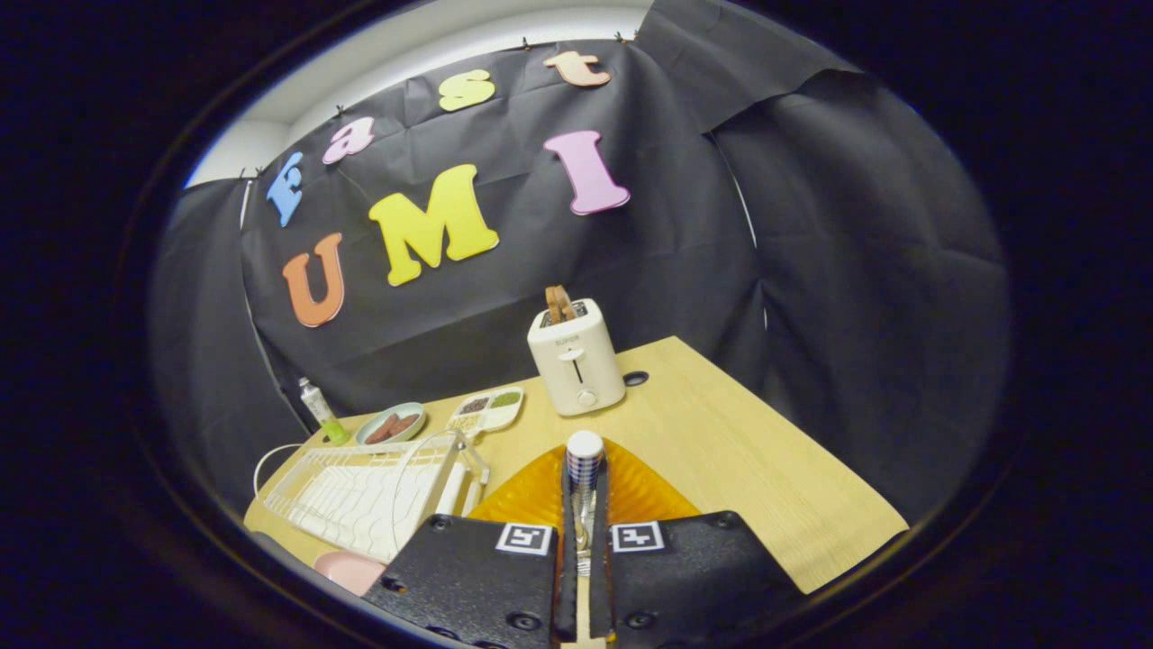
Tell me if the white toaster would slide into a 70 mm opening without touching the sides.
No.
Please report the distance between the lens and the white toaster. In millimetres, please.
Approx. 416 mm.
